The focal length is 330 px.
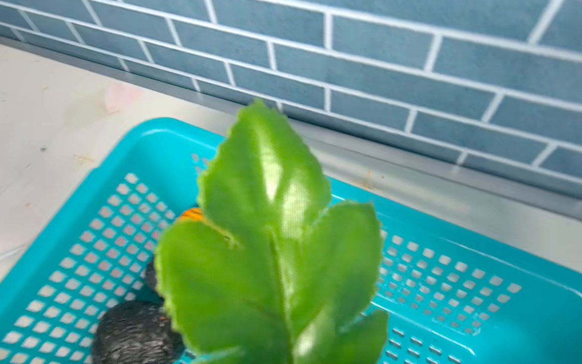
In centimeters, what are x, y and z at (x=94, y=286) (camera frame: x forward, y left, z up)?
(26.2, 15.5, -7.8)

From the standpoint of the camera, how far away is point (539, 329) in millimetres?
214

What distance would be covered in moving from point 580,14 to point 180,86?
0.428 meters

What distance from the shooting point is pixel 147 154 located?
0.279 meters

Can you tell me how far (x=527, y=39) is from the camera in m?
0.249

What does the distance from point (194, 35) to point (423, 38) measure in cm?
24.4

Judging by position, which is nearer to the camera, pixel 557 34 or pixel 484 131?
pixel 557 34

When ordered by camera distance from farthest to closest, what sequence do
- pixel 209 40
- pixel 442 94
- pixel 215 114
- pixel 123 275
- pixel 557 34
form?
pixel 215 114 > pixel 209 40 > pixel 442 94 > pixel 123 275 > pixel 557 34

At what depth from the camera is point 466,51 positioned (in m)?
0.274

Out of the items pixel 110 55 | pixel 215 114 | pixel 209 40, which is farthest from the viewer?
pixel 110 55

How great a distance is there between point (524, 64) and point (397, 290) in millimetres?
190

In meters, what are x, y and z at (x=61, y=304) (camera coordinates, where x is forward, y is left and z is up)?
(0.243, 0.169, -0.085)

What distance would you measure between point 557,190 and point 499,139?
9.0 cm

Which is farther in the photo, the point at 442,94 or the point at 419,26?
the point at 442,94

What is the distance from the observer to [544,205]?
13.42 inches

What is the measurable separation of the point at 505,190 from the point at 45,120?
1.830ft

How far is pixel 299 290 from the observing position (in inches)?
2.63

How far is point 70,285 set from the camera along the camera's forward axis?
0.256 meters

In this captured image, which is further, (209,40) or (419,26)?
(209,40)

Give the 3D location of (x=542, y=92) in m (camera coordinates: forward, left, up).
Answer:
(0.275, -0.202, 0.067)

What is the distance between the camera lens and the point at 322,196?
7.4 centimetres

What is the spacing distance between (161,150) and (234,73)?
16.5 cm

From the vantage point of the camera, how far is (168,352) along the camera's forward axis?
244 mm
